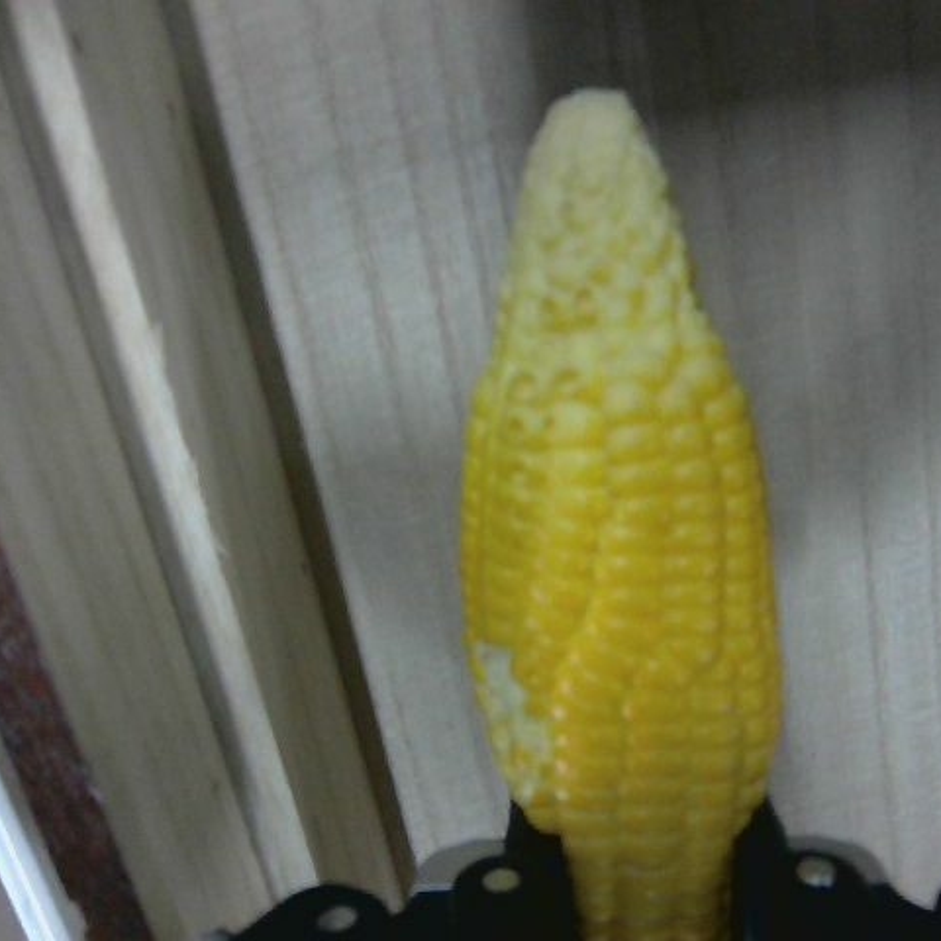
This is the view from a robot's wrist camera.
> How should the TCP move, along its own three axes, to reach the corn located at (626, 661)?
Left 0.4 cm, then up 3.9 cm, then back 4.3 cm.
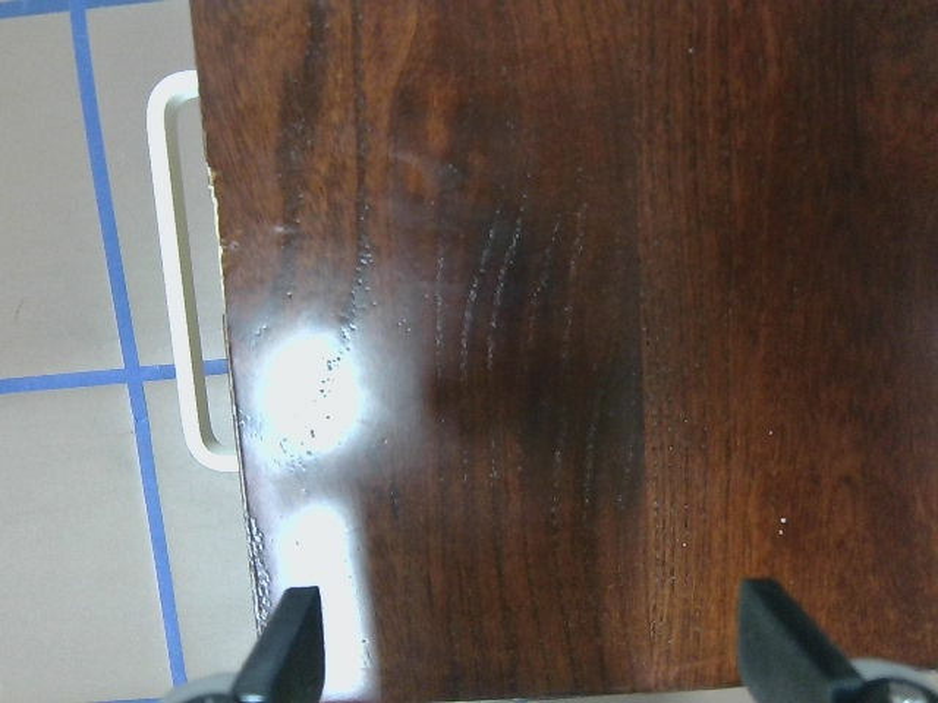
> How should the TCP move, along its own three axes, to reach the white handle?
Left 13.3 cm, then up 15.1 cm, then forward 13.2 cm.
